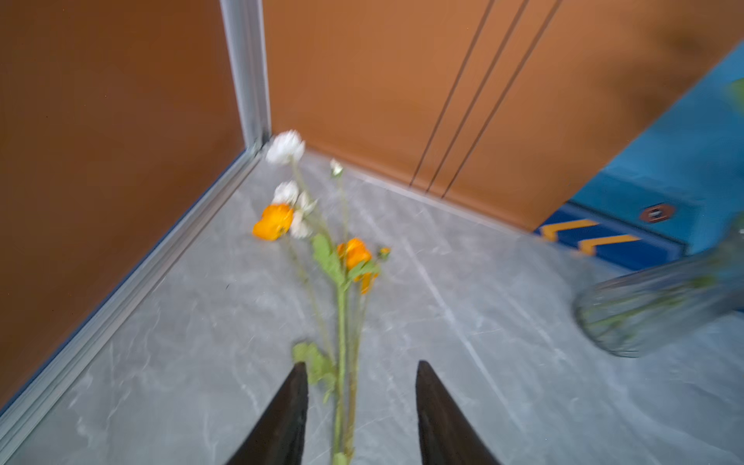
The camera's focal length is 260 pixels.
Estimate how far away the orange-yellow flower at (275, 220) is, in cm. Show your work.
Physical span ≈ 5.8 cm
Edge pixels: (264, 239), (286, 204)
Span in pixels = sqrt((286 - 264)^2 + (239 - 204)^2) = 41 px
Distance from the camera = focal length * physical span / span in pixels = 260 * 5.8 / 41 = 36.8 cm
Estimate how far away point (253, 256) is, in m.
0.379
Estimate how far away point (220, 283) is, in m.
0.348
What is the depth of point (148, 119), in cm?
32.0
